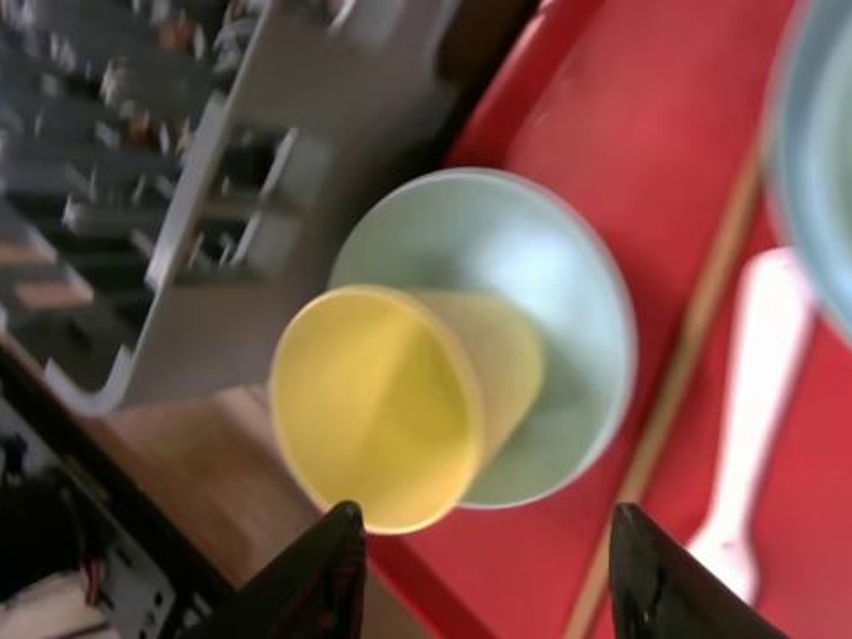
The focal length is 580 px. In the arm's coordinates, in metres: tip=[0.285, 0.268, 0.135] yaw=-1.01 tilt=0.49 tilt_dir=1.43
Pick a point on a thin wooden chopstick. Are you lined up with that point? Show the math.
Thin wooden chopstick: at (737, 219)
Going straight down, the gripper lands at: (605, 393)
Offset right in the image ≈ 0.037 m
Offset up in the image ≈ 0.057 m
Image right, in the arm's axes = (cos(yaw), sin(yaw)) = (cos(-1.01), sin(-1.01)) = (0.532, -0.847)
Image up, in the arm's axes = (-sin(yaw), cos(yaw)) = (0.847, 0.532)
Move = offset right × image right + offset up × image up = 0.037 × (0.532, -0.847) + 0.057 × (0.847, 0.532) = (0.068, -0.001) m
Target = tip + move = (0.285, 0.268) + (0.068, -0.001) = (0.353, 0.267) m
Distance to move = √(0.068² + (-0.001)²) = 0.068 m
Lined up (within 0.02 m)? 0.068 ≥ 0.02, so no
